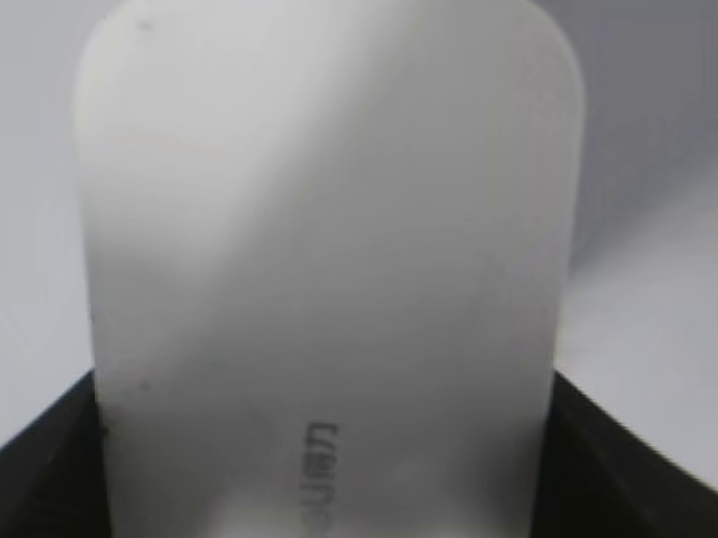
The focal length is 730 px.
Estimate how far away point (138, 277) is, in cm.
9.7
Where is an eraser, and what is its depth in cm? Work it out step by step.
Position in the image: (330, 295)
Opposite edges: (91, 306), (558, 306)
Apparent size = 558 - 91 = 467 px
Physical size: about 6.2 cm
Distance from the camera = focal length * physical size / apparent size = 730 * 6.2 / 467 = 9.7 cm
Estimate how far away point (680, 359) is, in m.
0.175
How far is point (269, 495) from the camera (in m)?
0.106
